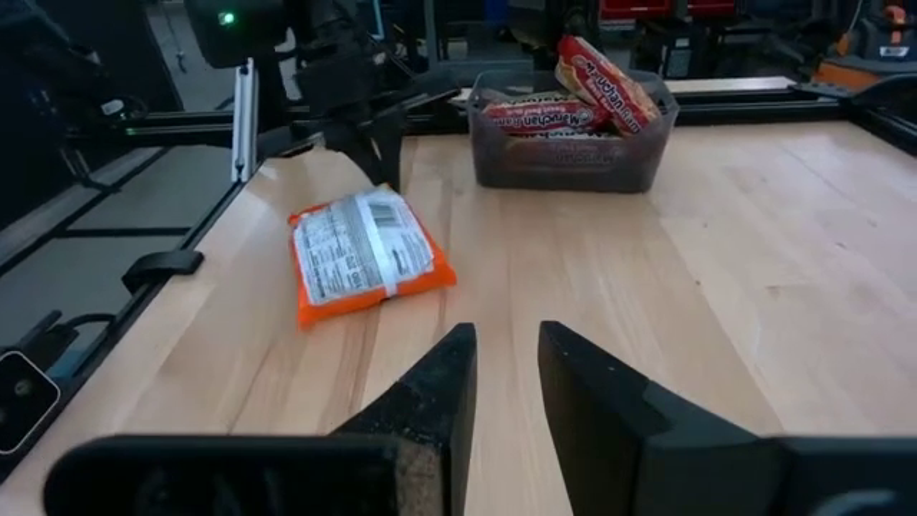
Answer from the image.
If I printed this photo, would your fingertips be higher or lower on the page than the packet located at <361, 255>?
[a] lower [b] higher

[a] lower

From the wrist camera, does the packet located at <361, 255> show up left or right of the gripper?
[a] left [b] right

[a] left

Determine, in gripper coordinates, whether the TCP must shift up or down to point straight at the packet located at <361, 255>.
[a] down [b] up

[a] down

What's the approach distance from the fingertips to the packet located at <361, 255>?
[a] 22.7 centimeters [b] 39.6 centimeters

[a] 22.7 centimeters

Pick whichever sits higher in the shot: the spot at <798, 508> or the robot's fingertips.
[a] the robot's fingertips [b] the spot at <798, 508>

[a] the robot's fingertips

